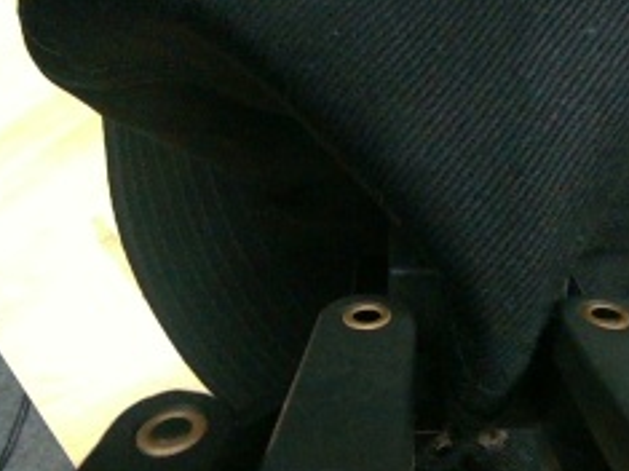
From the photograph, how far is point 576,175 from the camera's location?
0.228 ft

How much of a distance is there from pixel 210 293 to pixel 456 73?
10.6 cm

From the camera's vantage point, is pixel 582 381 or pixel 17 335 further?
pixel 17 335

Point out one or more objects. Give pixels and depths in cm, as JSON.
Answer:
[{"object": "black cloth", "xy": [434, 86], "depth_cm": 7.0}]

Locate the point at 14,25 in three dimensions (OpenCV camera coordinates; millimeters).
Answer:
(-192, -137, 401)

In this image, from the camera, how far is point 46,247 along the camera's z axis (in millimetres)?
361

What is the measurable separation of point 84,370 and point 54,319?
3.5 centimetres

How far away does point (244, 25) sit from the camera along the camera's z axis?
74 millimetres

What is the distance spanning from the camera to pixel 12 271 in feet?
1.19

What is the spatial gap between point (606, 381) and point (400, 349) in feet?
0.08

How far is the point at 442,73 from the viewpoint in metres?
0.07

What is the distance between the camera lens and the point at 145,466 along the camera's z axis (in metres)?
0.06

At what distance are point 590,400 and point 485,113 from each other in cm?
3.6

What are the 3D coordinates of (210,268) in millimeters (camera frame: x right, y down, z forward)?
(-27, 9, 161)

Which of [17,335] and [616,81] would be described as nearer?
[616,81]

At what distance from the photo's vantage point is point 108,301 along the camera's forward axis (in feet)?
1.14

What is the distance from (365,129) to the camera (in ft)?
0.24
